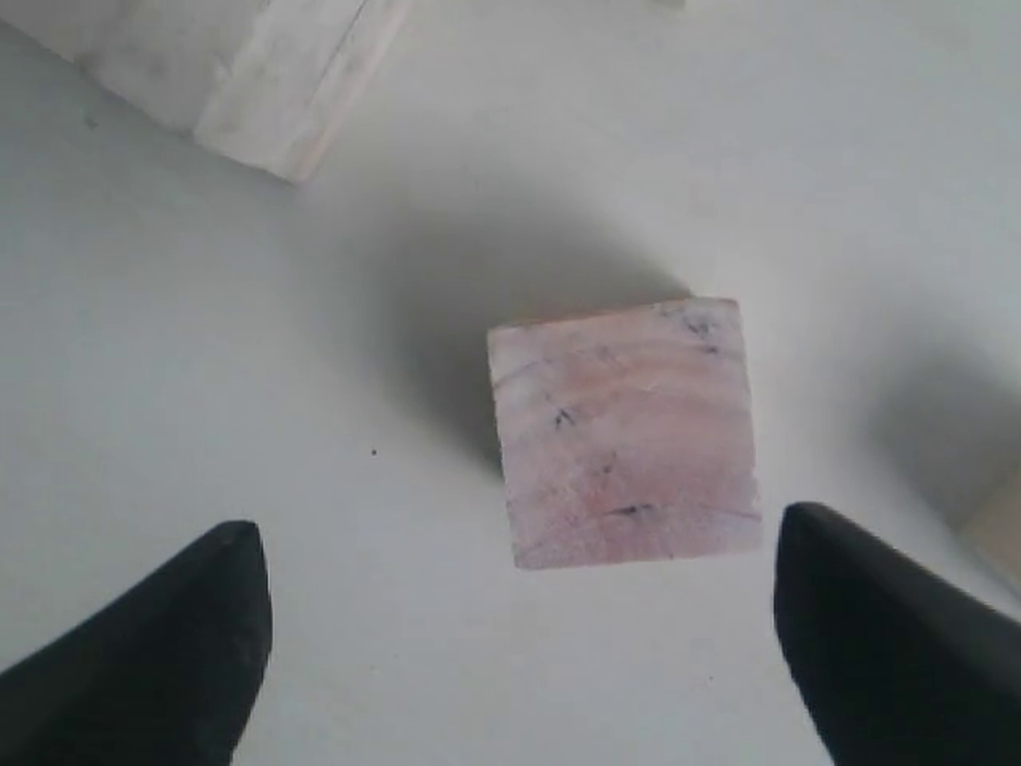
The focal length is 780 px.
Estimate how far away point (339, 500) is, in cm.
26.2
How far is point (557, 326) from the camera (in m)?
0.19
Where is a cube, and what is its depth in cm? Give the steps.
Pixel: (626, 406)
Endpoints: (501, 450), (750, 420)
Span in the image = sqrt((750 - 501)^2 + (450 - 420)^2) = 251 px
Physical span ≈ 5.7 cm
Depth = focal length * physical span / span in the image = 780 * 5.7 / 251 = 17.7 cm
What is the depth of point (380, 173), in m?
0.25
